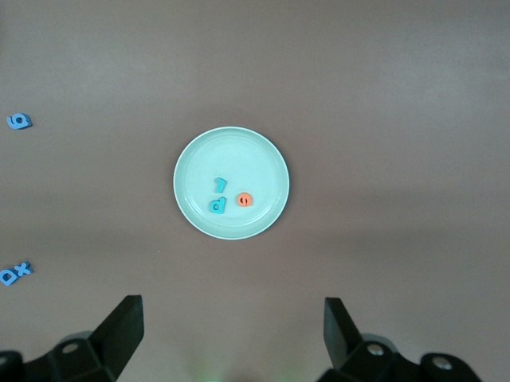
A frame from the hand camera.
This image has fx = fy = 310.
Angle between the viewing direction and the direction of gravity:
13 deg
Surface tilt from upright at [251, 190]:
88 deg
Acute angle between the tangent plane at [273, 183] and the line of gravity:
69 deg
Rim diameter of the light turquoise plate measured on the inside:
19 cm
